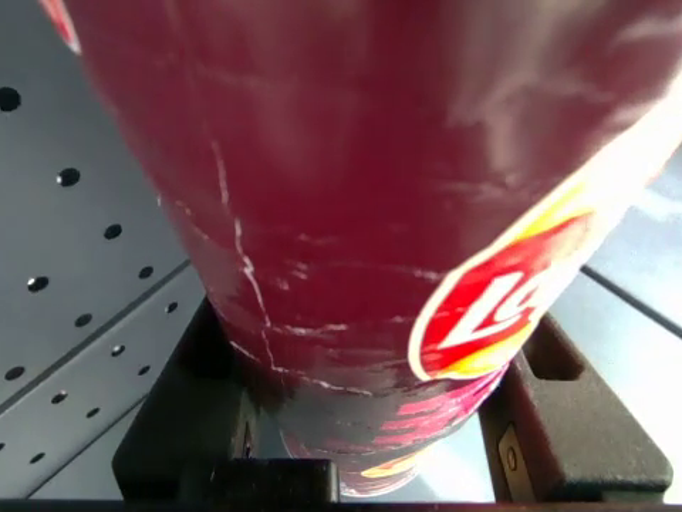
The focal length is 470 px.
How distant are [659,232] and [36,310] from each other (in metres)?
0.287

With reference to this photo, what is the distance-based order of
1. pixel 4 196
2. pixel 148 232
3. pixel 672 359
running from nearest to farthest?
pixel 4 196 < pixel 148 232 < pixel 672 359

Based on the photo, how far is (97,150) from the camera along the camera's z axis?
0.122 m

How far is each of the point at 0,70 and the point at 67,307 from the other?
7.7 cm

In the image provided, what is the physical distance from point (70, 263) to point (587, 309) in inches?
8.71

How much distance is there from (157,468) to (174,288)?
0.395ft

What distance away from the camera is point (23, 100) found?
10.2 centimetres

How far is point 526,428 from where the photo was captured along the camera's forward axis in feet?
0.252

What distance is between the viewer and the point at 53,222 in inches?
4.93

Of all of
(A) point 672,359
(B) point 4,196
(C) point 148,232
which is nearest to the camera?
(B) point 4,196

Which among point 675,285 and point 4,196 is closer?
point 4,196

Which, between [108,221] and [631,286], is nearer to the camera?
[108,221]

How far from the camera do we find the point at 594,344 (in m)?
0.220

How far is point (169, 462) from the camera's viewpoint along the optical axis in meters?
0.067

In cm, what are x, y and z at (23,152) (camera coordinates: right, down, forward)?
(-7.5, -2.4, 10.8)

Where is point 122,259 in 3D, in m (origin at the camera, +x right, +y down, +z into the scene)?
(-0.071, 0.001, 0.152)

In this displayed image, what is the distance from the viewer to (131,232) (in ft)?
0.483

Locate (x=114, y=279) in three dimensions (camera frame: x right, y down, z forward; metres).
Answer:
(-0.076, 0.008, 0.154)

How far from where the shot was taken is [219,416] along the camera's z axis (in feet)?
0.246

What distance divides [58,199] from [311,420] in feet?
0.303

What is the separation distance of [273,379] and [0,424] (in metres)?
0.142

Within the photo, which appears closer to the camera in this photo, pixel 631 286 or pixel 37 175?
pixel 37 175

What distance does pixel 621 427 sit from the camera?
0.241ft
